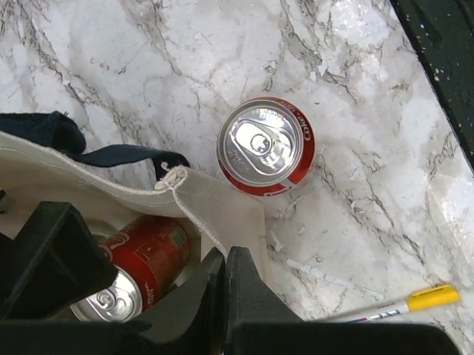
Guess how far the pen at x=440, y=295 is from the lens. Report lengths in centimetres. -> 31.2 centimetres.
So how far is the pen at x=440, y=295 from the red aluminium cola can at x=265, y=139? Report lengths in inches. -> 8.1 inches.
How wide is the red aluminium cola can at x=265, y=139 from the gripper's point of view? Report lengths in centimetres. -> 6.2 centimetres.
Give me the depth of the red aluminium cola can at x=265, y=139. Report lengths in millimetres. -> 234 millimetres.
